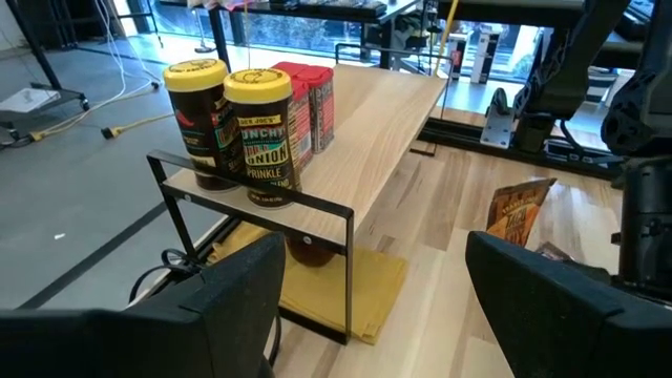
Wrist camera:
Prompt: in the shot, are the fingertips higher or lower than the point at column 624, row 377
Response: Higher

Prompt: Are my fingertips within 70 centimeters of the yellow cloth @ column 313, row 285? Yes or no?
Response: Yes

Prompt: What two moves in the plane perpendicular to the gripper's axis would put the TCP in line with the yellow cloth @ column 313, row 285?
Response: 4.2 centimeters to the left / 18.5 centimeters down

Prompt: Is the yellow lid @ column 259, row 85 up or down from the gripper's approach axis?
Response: Up

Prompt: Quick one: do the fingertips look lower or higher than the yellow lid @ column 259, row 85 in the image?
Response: Lower

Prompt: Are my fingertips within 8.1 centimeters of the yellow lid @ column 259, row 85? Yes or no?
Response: No

